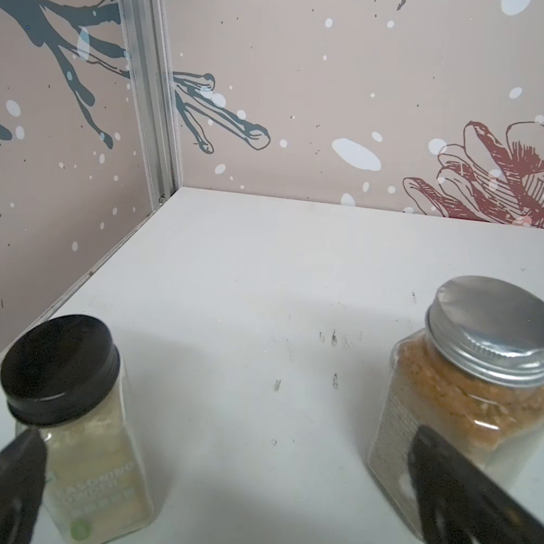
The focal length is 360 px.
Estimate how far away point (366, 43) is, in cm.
41.0
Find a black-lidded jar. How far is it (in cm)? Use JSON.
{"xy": [78, 422], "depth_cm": 13.9}
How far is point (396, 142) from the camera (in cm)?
44.4
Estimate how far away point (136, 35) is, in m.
0.458
